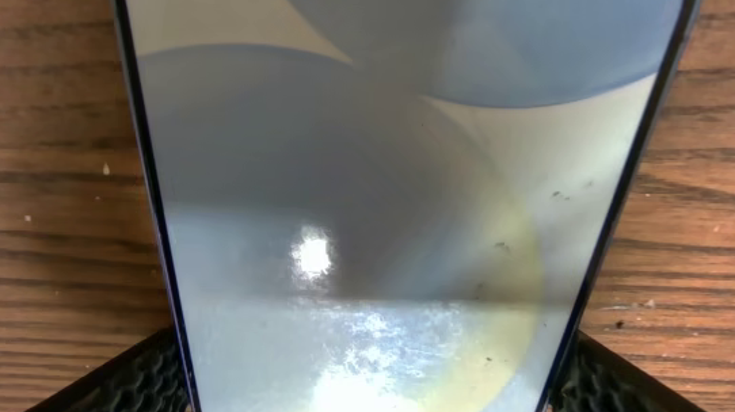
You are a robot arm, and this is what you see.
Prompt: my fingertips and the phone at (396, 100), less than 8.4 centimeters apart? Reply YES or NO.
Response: YES

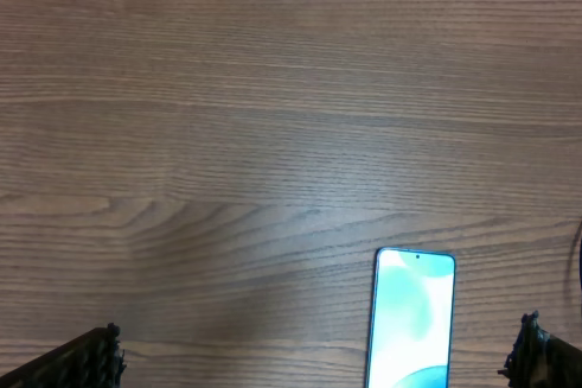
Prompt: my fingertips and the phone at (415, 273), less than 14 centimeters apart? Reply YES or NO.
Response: NO

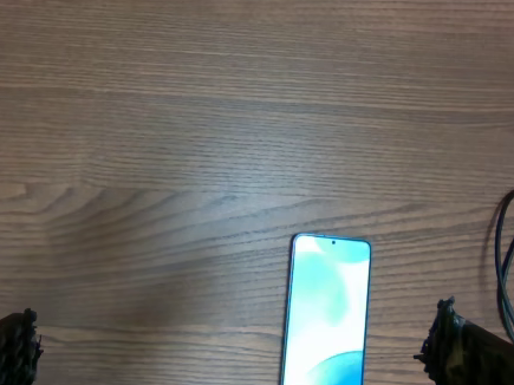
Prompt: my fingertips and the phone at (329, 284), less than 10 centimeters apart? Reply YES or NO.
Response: NO

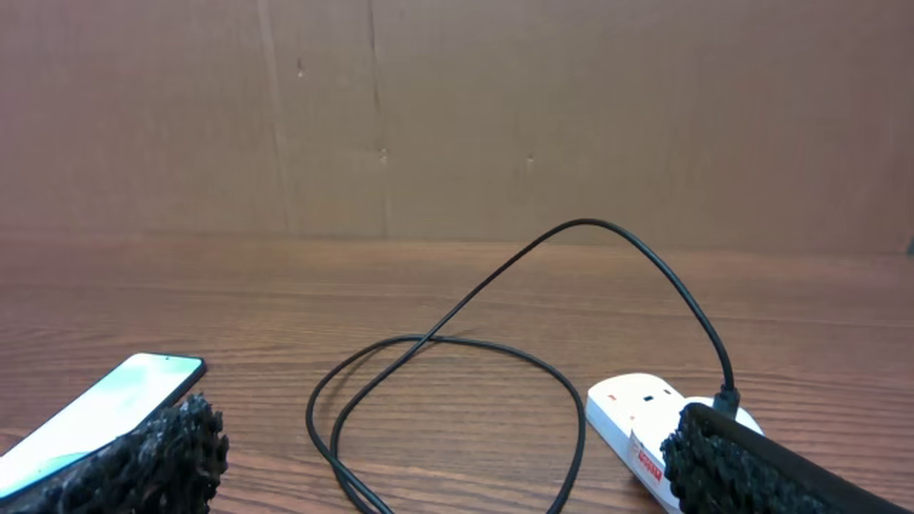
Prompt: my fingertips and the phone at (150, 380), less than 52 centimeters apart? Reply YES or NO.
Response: YES

